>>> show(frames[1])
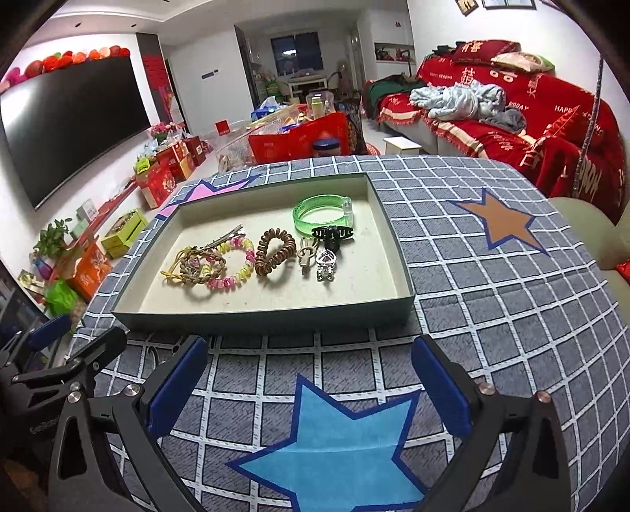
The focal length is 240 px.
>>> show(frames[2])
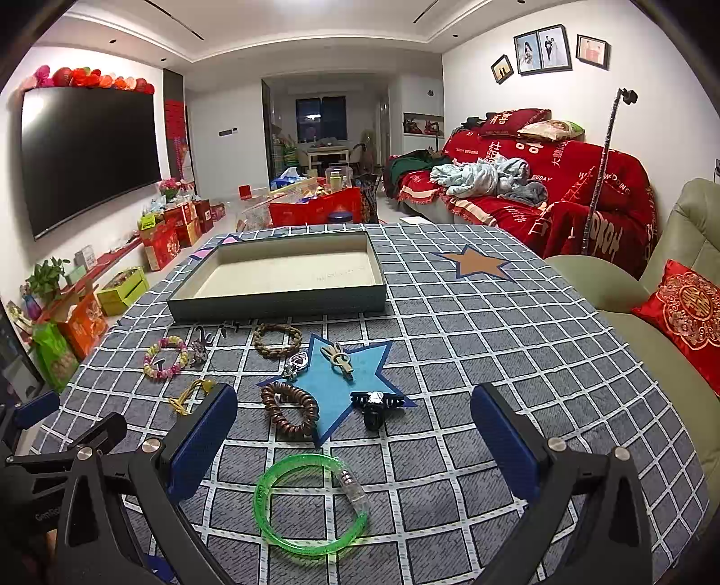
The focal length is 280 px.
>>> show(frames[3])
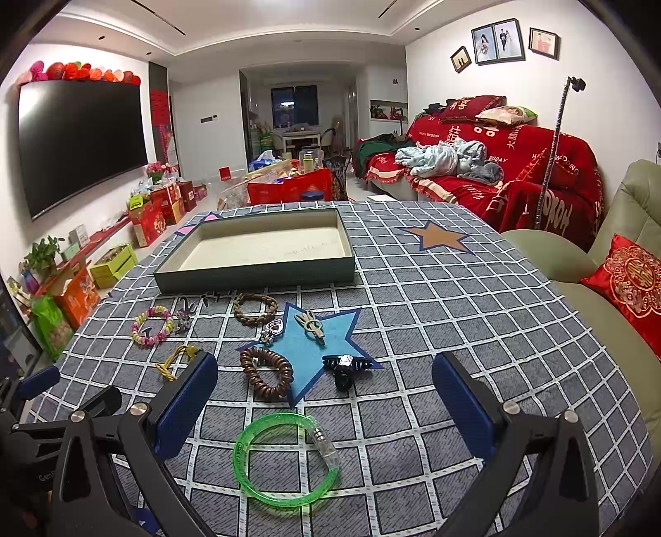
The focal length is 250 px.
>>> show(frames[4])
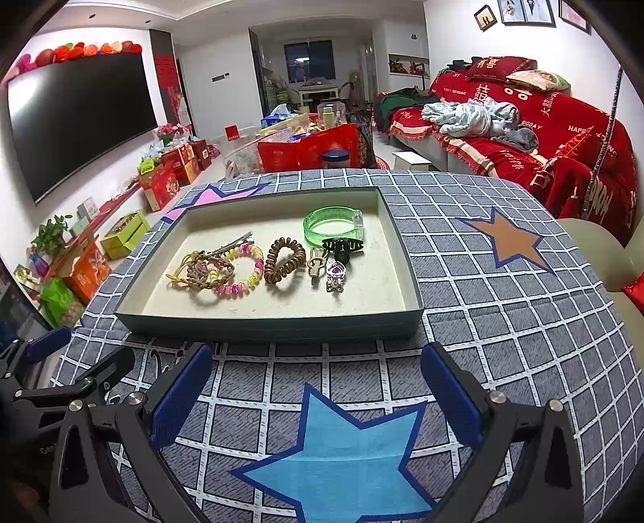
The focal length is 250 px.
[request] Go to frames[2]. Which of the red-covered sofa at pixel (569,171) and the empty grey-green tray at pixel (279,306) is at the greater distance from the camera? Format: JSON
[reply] {"estimate": "red-covered sofa"}
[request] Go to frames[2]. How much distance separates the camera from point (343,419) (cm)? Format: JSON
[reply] {"estimate_cm": 20.9}
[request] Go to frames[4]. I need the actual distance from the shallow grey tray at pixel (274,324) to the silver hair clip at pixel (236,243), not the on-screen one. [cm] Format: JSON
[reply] {"estimate_cm": 15.2}
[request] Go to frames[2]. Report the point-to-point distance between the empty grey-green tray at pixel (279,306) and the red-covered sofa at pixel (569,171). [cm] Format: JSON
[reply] {"estimate_cm": 181.7}
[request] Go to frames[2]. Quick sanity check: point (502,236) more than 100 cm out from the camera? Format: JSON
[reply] {"estimate": false}
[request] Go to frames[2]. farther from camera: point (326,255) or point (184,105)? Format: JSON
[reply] {"estimate": "point (184,105)"}
